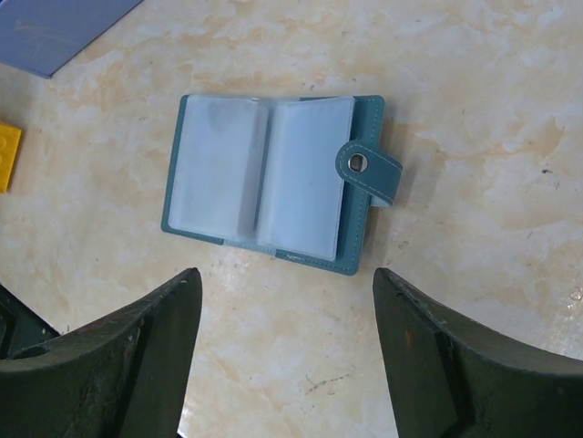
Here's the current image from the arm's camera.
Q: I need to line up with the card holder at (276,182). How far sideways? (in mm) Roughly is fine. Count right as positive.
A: -10
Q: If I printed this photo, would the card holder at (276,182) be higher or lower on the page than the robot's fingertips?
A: higher
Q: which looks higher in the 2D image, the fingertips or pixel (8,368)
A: the fingertips
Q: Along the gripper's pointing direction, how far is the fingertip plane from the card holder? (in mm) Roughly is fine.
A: 101
